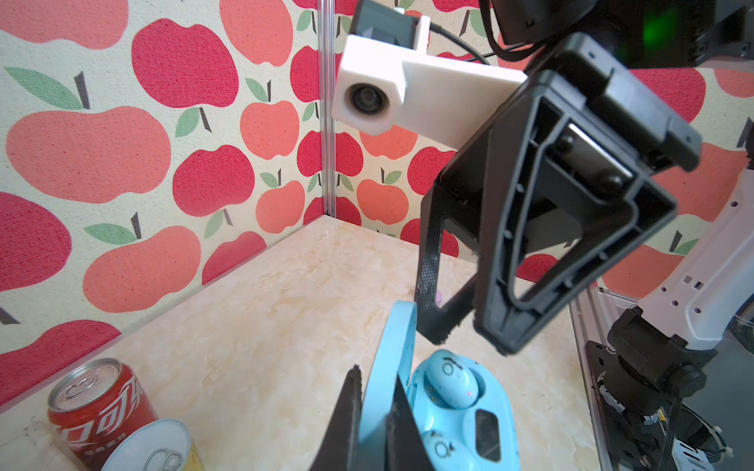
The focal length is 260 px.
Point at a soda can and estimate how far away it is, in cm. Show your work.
Location: (98, 403)
Opposite edges: (69, 373), (126, 437)
Size in pixels = √((126 - 69)² + (437 - 373)²) = 86 px
Actual size ≈ 8.5 cm
Depth = focal length · actual size / size in pixels = 260 · 8.5 / 86 = 25.7 cm
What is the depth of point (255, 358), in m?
0.432
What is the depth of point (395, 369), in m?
0.083
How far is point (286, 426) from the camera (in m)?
0.350
